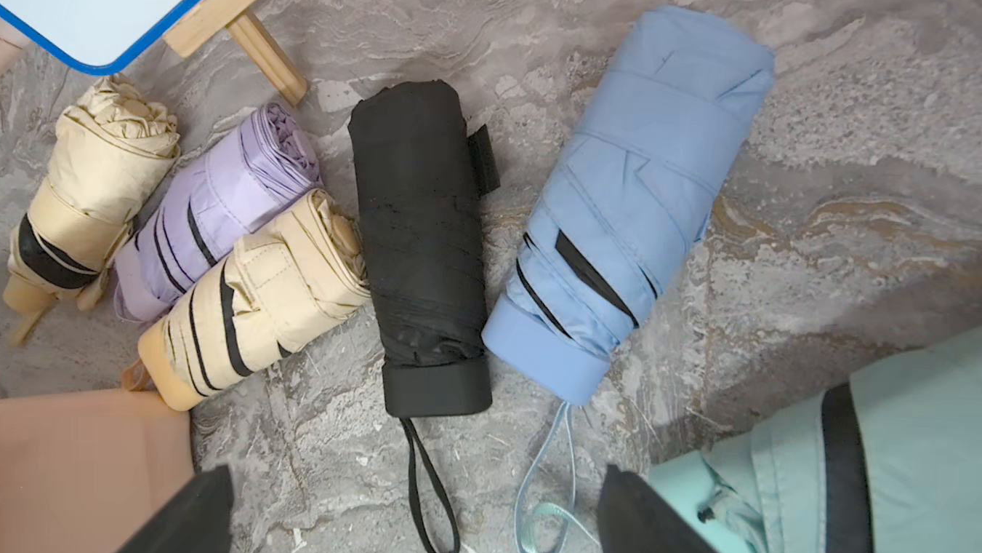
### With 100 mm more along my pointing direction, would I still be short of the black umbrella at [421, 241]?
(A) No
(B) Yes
(B)

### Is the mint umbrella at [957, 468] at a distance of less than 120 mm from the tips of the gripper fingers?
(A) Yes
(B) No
(B)

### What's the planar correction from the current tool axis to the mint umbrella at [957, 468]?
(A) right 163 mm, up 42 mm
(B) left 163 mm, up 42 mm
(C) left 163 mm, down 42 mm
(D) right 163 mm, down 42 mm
(D)

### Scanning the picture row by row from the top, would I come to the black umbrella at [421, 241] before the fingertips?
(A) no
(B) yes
(B)

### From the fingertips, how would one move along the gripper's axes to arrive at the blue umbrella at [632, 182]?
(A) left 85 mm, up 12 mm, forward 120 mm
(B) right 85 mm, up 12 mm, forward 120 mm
(B)

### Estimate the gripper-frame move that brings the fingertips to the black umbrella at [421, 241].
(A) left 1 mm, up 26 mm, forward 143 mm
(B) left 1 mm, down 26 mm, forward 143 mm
(B)

